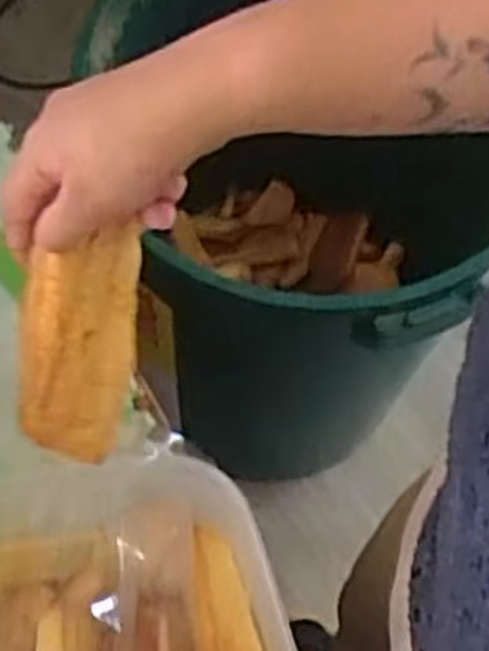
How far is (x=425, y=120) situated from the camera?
42.0cm

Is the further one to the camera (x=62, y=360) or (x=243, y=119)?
(x=62, y=360)

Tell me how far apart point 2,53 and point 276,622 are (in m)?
1.143

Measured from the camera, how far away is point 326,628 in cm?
118.7

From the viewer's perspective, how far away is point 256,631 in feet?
1.892

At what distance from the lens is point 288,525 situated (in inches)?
51.08

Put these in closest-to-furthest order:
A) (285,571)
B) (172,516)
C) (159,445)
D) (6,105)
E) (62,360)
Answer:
(62,360)
(172,516)
(159,445)
(285,571)
(6,105)

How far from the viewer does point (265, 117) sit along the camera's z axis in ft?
1.368

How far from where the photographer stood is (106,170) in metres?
0.422

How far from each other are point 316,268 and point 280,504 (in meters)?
0.301

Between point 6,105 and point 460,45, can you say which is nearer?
point 460,45

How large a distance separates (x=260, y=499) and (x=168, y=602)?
72.3 cm

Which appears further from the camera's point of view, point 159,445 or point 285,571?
point 285,571

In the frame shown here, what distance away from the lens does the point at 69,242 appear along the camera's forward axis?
44.3 cm

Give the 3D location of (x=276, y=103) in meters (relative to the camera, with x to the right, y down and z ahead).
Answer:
(0.011, -0.082, 0.413)

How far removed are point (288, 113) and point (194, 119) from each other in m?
0.036

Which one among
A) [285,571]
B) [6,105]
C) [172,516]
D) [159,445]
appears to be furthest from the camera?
[6,105]

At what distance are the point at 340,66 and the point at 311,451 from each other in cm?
95.4

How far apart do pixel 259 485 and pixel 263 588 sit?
2.406 ft

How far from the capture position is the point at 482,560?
24.2 cm

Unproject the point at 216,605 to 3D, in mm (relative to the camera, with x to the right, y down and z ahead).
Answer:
(-16, 165, 586)

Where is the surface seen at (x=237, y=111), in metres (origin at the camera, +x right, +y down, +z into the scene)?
(-0.004, -0.080, 0.413)

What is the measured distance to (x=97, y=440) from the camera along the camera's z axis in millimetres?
503
